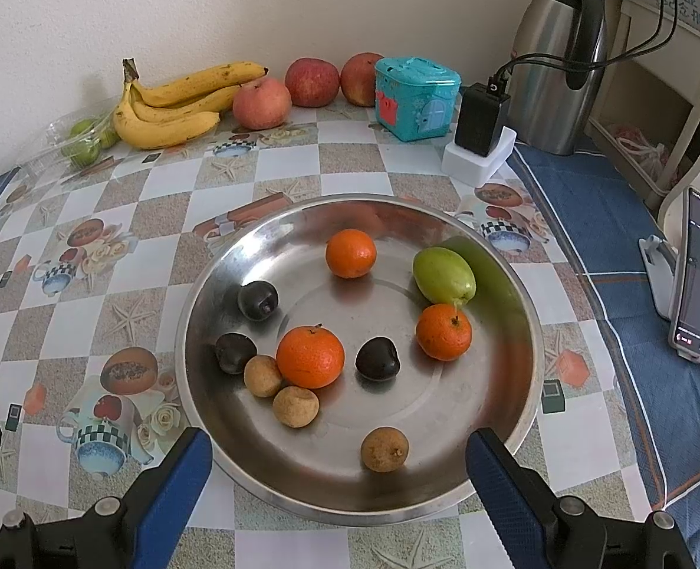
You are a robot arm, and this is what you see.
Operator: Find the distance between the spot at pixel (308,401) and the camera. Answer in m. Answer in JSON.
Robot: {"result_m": 0.200}
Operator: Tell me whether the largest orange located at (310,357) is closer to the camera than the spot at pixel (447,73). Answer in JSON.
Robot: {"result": true}
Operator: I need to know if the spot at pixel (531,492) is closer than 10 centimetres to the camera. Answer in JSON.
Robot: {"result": true}
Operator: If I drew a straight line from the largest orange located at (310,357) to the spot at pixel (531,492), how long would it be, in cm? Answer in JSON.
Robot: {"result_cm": 14.8}
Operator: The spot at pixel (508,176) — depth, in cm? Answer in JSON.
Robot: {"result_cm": 36.9}
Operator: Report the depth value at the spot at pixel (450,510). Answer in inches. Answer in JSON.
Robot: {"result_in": 6.9}
